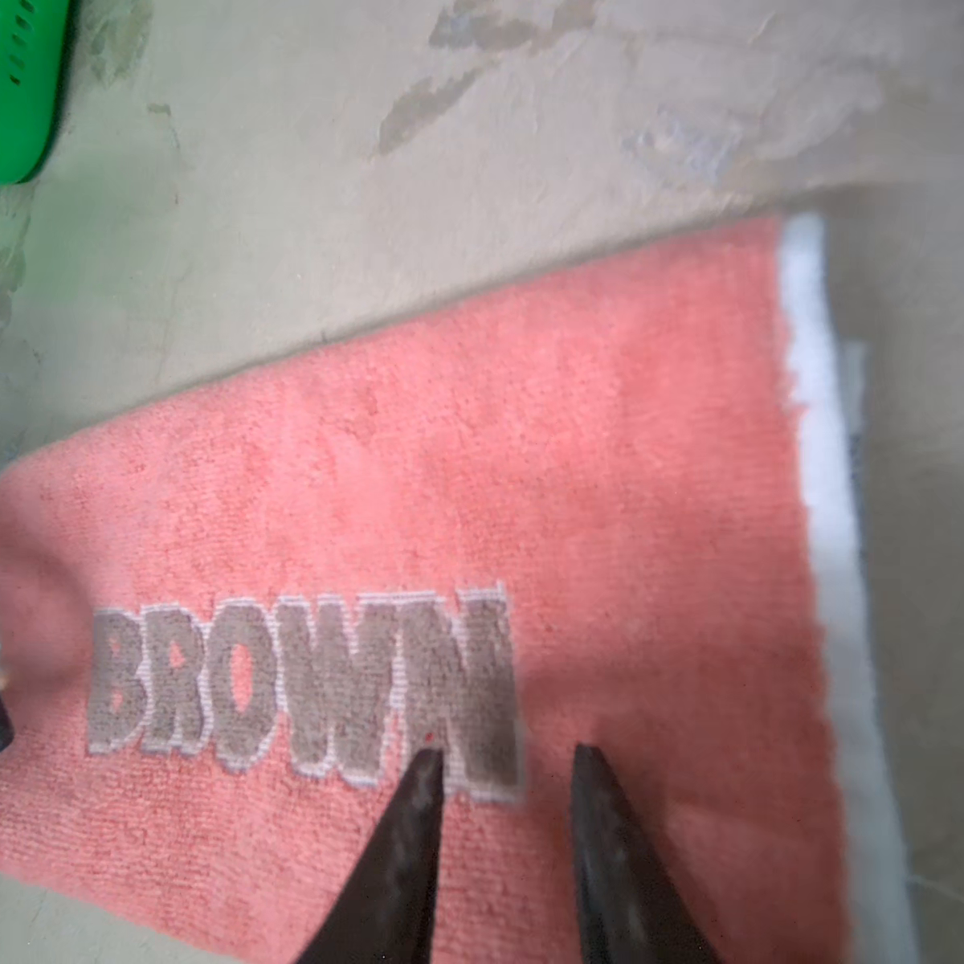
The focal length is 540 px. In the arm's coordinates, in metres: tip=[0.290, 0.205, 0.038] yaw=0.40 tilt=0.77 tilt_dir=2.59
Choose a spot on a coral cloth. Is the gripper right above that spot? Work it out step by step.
Coral cloth: pixel (496, 530)
Spot straight below the gripper: (519, 770)
Error right in the image ≈ -0.003 m
Error up in the image ≈ 0.041 m
Image right, in the arm's axes = (cos(yaw), sin(yaw)) = (cos(0.40), sin(0.40)) = (0.921, 0.389)
Image up, in the arm's axes = (-sin(yaw), cos(yaw)) = (-0.389, 0.921)
Move = error right · image right + error up · image up = -0.003 · (0.921, 0.389) + 0.041 · (-0.389, 0.921) = (-0.019, 0.037) m
Goal = tip + move = (0.290, 0.205) + (-0.019, 0.037) = (0.271, 0.242) m
Length of the move = √((-0.019)² + 0.037²) = 0.042 m
Lined up (within 0.02 m)? 0.042 ≥ 0.02, so no
